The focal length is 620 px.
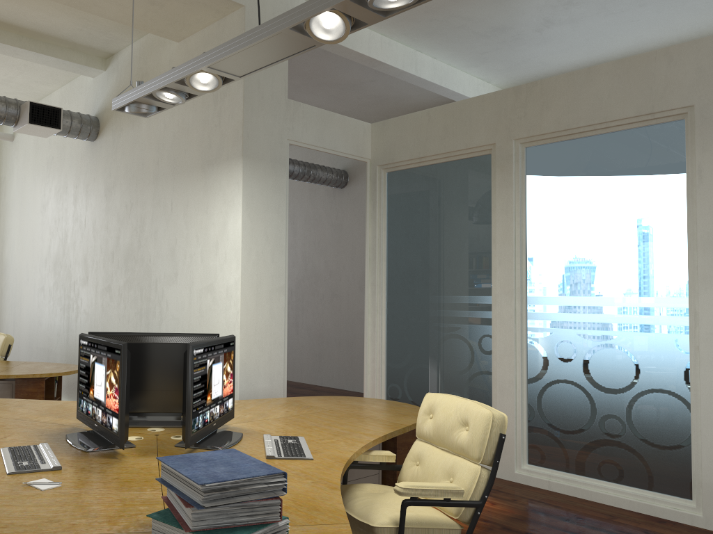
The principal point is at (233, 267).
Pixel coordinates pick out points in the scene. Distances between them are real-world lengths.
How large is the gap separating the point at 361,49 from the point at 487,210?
87.9 inches

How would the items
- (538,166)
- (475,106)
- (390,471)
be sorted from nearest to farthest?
(390,471)
(538,166)
(475,106)

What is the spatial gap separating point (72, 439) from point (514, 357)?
3842 millimetres

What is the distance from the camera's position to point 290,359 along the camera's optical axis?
1150 centimetres

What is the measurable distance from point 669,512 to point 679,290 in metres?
1.58

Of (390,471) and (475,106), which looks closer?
(390,471)

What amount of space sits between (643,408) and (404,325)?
217 cm

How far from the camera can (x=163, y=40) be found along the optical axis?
6587 mm

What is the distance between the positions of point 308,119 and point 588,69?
2.37 meters

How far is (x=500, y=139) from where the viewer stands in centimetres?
547

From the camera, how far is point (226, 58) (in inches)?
140

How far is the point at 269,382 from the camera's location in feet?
18.3

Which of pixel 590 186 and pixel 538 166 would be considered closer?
pixel 590 186

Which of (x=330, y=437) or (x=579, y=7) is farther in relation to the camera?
(x=579, y=7)

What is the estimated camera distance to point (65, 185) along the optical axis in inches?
330

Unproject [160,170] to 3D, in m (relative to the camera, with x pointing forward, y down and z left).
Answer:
(6.52, -1.03, 0.77)

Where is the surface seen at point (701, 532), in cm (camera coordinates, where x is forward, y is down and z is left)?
(415, 178, -315)

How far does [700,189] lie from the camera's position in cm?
432

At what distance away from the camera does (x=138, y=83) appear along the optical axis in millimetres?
4446

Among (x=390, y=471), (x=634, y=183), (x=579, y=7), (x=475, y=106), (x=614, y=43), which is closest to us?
(x=390, y=471)

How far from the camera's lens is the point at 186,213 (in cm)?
611

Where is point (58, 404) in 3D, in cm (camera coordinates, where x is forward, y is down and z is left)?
(438, 98, 124)

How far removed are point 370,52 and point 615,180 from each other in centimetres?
287
